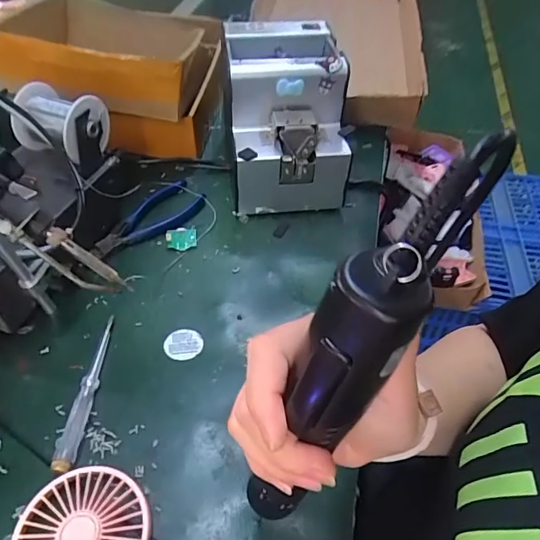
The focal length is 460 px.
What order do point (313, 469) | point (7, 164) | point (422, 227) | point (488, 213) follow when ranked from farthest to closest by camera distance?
point (488, 213) → point (7, 164) → point (313, 469) → point (422, 227)

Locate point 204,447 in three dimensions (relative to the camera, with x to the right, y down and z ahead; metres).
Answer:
(-0.051, 0.138, 0.361)

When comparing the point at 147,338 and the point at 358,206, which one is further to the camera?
the point at 358,206

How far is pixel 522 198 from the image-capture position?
43.37 inches

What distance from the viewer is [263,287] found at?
0.469 metres

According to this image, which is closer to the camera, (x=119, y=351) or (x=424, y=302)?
(x=424, y=302)

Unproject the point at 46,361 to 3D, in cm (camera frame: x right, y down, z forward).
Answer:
(-19.6, 8.0, 40.6)

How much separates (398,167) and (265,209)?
634mm

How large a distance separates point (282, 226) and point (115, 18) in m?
0.410

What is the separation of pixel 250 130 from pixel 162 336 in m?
0.244

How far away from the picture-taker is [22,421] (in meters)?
0.370

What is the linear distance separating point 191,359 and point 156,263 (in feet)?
0.396

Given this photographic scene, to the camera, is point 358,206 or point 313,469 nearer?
point 313,469

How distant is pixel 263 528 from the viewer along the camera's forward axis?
327 mm

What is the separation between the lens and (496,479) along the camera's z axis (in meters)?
0.249

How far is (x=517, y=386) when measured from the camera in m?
0.273

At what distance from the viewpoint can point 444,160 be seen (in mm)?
1105

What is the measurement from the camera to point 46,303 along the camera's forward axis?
426mm

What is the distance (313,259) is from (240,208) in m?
0.102

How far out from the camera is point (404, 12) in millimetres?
1052

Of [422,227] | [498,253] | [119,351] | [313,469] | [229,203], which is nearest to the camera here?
[422,227]

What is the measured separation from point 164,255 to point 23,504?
0.833ft

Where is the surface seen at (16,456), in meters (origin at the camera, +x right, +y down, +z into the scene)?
(-0.192, 0.142, 0.352)
